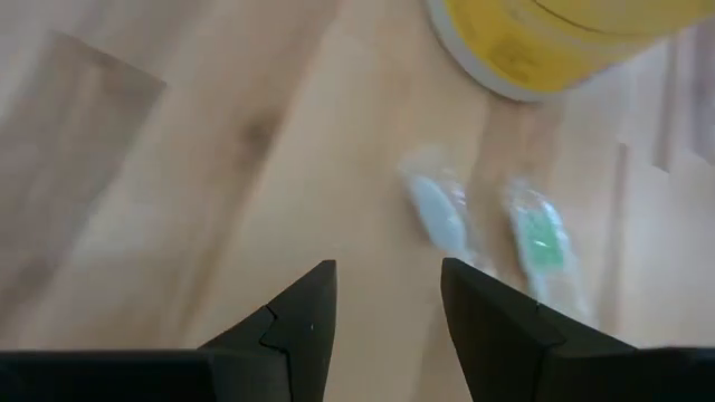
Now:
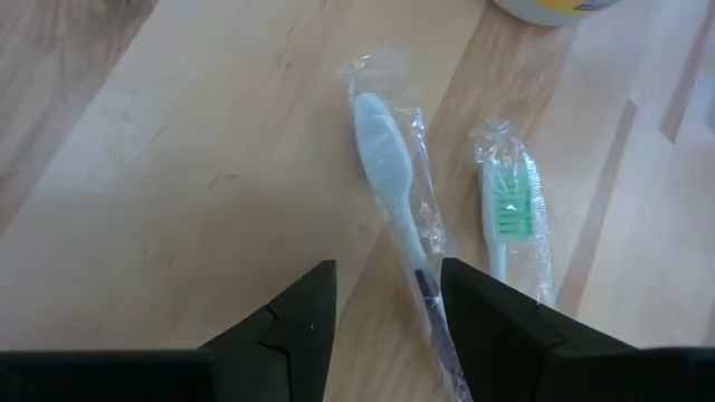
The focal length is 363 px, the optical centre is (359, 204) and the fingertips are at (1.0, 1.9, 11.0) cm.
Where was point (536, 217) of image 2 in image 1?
[563, 249]
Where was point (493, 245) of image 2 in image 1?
[530, 275]
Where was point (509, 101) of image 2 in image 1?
[521, 161]
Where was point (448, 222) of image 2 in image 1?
[493, 262]
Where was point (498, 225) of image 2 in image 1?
[532, 258]
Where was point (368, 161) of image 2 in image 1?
[430, 225]
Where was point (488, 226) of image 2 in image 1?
[524, 260]
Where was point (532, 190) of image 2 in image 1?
[555, 228]
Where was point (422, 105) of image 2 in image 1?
[457, 179]
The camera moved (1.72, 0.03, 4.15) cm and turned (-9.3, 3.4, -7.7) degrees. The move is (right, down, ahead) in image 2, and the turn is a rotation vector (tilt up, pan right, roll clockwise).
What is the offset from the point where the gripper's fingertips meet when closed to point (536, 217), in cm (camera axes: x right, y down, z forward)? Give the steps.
Match in image 1: (563, 249)
Lens distortion: small
With the camera's turn undone = (563, 249) rotated by (9.3, -3.4, 7.7) degrees = (530, 214)
Disparity in x = 530 - 536 = -6 px, too small to triangulate
Depth ≈ 12.9 cm
Right of the camera = (x - centre x) · depth / focal length = (536 - 359) · 12.9 / 363 = 6.3 cm
Down from the camera = (y - centre y) · depth / focal length = (217 - 204) · 12.9 / 363 = 0.5 cm
From the fingertips = (right, down, depth) - fingertips = (6.3, 0.5, 12.9) - (1.0, 1.9, 11.0) = (5.3, -1.4, 1.9) cm
Between the fingers? no
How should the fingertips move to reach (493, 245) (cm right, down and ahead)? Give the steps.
Match in image 1: (530, 275)
Lens distortion: small, but the point shifts too little to triangulate reliably
Depth ≈ 13.5 cm
Right of the camera = (x - centre x) · depth / focal length = (493 - 359) · 13.5 / 363 = 5.0 cm
Down from the camera = (y - centre y) · depth / focal length = (245 - 204) · 13.5 / 363 = 1.5 cm
From the fingertips = (right, down, depth) - fingertips = (5.0, 1.5, 13.5) - (1.0, 1.9, 11.0) = (4.0, -0.4, 2.5) cm
Between the fingers? no
